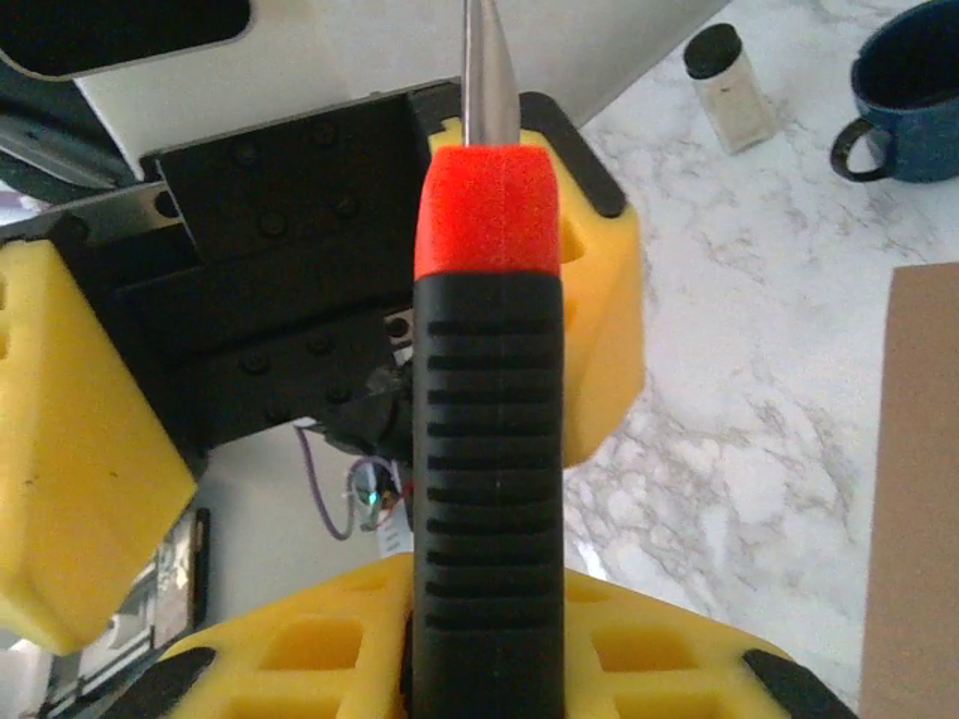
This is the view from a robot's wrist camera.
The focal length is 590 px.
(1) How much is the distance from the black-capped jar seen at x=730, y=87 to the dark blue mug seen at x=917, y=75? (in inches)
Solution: 4.9
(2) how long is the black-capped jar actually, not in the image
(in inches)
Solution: 4.3
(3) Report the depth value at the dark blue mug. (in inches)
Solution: 16.7
